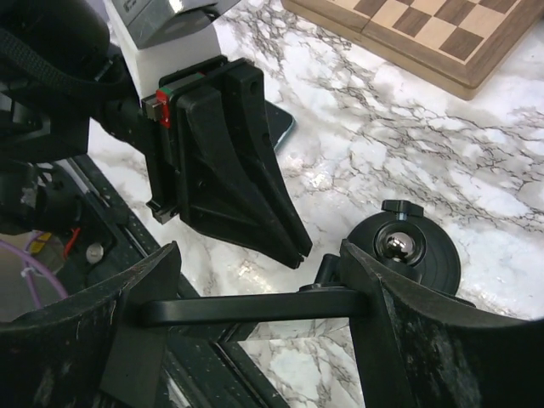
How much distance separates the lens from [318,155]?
39.5 centimetres

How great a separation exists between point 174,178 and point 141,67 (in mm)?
75

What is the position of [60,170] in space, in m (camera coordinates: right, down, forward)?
(-0.347, -0.058, 0.538)

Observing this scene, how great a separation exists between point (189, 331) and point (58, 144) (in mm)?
204

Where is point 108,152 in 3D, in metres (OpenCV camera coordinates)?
(-0.260, -0.084, 0.521)

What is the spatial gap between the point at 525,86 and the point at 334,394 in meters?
0.365

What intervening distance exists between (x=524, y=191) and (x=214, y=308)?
13.30 inches

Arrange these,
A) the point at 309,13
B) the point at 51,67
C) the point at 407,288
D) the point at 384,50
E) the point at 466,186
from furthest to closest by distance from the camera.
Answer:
the point at 309,13, the point at 384,50, the point at 466,186, the point at 51,67, the point at 407,288

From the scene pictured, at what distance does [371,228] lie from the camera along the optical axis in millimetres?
340

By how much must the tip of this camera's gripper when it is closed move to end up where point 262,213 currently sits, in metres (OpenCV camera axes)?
(-0.001, -0.015, 0.050)

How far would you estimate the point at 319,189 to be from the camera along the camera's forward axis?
385mm

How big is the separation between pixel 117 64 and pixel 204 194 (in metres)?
0.096

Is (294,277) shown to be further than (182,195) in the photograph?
Yes

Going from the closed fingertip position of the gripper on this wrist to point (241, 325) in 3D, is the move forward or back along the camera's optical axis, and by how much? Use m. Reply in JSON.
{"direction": "back", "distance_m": 0.048}

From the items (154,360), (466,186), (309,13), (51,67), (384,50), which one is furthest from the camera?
(309,13)

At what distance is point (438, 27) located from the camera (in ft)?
1.163

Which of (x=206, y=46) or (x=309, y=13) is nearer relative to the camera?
(x=206, y=46)

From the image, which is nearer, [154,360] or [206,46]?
[154,360]

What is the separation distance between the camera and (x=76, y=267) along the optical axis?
48.1cm

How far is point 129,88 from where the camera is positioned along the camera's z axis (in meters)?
0.202

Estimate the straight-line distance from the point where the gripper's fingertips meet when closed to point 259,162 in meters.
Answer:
0.075

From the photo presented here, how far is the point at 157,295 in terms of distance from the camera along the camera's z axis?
11.7 cm

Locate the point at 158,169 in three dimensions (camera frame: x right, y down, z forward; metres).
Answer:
(-0.070, -0.022, 0.201)

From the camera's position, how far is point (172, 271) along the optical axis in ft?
0.441

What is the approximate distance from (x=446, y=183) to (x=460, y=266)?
8.5 centimetres

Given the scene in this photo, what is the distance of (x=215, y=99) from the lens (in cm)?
16.8

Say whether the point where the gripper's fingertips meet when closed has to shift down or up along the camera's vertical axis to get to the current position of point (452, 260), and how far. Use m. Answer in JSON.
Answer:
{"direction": "down", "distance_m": 0.031}
